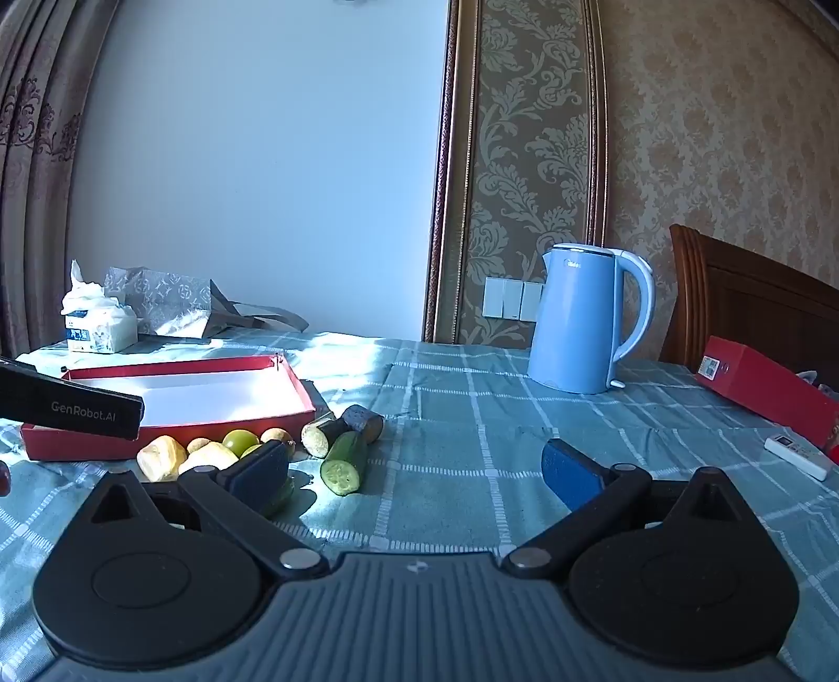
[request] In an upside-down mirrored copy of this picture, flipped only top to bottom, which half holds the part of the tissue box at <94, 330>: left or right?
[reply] left
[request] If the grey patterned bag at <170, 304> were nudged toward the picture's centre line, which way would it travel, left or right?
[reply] right
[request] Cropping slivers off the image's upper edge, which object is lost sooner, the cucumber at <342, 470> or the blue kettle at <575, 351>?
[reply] the blue kettle
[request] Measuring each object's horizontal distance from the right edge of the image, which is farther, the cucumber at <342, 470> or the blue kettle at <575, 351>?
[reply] the cucumber
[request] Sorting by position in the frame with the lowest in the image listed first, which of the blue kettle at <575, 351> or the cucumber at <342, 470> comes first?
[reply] the cucumber
